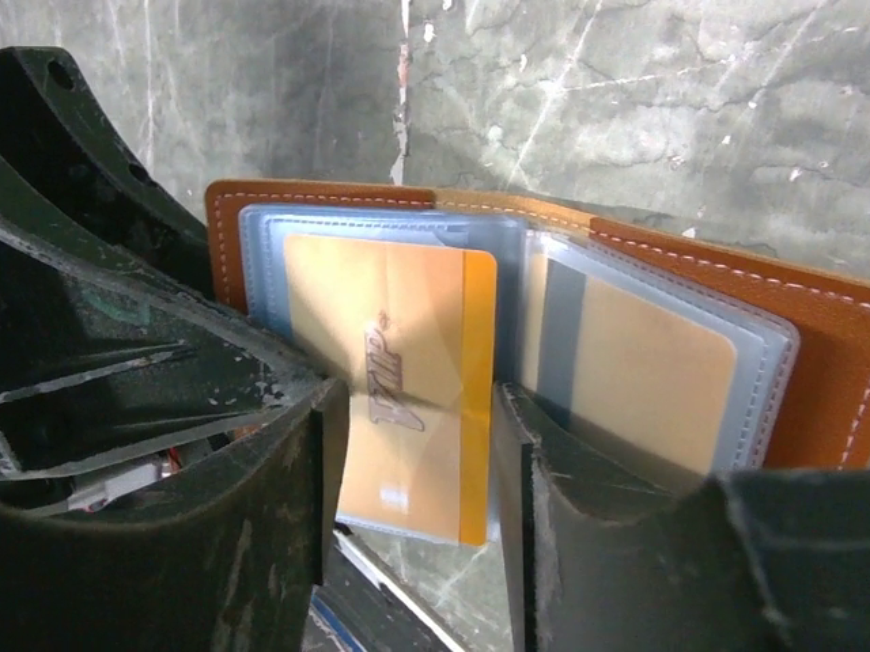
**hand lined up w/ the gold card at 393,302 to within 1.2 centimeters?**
nope

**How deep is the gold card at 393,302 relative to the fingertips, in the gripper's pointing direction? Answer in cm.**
1.2 centimeters

